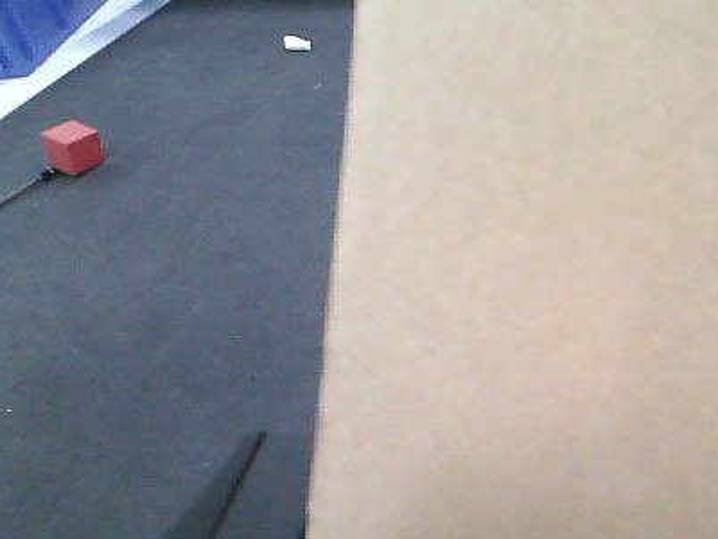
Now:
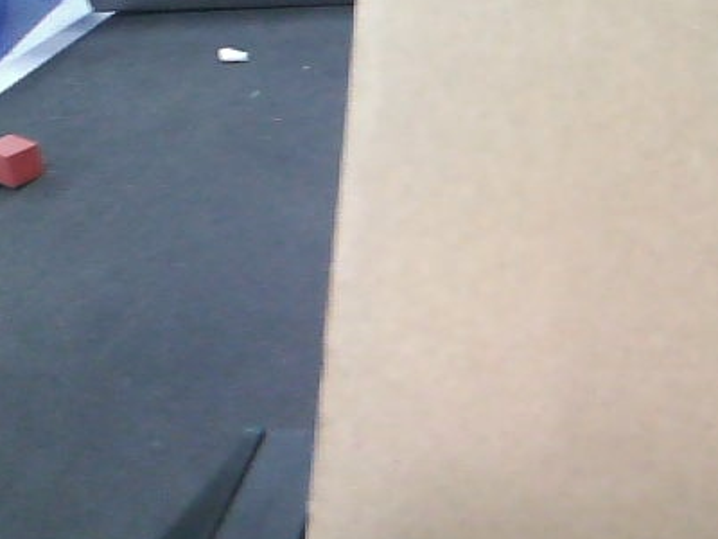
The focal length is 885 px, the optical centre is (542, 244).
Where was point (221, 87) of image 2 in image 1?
[284, 76]
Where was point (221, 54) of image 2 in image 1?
[285, 42]
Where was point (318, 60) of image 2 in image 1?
hidden
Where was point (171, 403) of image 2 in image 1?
[223, 419]
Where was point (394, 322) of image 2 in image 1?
moved
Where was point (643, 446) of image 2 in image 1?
moved
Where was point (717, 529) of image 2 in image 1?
moved
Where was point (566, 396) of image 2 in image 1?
moved
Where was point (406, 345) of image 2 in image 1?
moved
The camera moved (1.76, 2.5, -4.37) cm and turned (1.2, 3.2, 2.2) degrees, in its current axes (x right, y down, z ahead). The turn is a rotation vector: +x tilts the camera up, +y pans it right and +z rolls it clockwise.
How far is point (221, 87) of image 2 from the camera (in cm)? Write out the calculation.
In image 1: (284, 76)
Lens distortion: small
Without the rotation = (284, 76) rotated by (-1.2, -3.2, -2.2) degrees = (224, 103)
Shift in y = 103 - 87 = 16 px
Pixels from centre = 103 - 244 = -141 px
Depth = (focal length * move down - pixels from centre * move ahead) / shift = (885 * 2.5 - (-141) * (-4.37)) / 16 = (2212.5 - 616.17) / 16 = 1596.33 / 16 = 99.8 cm
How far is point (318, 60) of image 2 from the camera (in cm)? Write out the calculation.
In image 1: hidden, so can't triangulate
Estimated depth ~ 102.6 cm
